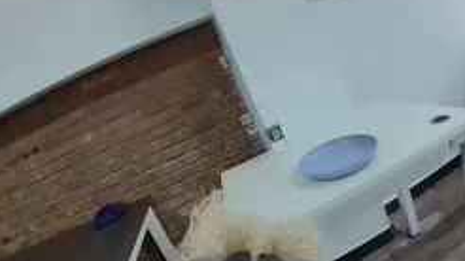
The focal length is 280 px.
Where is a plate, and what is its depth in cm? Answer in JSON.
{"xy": [335, 156], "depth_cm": 88.5}
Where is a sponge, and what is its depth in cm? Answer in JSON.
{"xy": [235, 239], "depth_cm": 11.6}
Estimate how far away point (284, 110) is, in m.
1.235
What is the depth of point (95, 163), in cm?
125.8
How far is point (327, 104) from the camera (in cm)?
127.3
